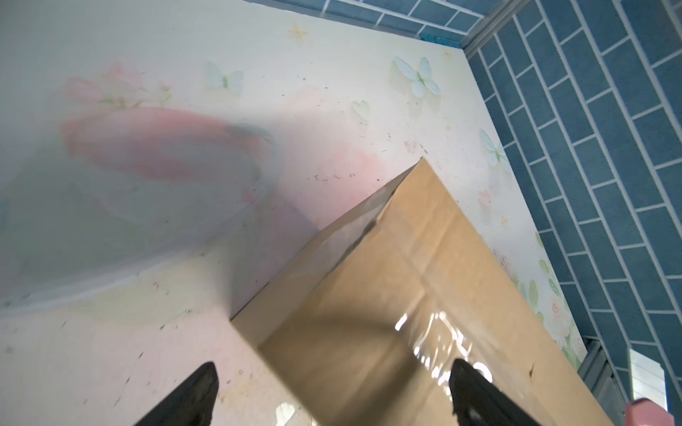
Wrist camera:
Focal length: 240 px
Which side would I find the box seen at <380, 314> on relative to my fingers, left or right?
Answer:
right
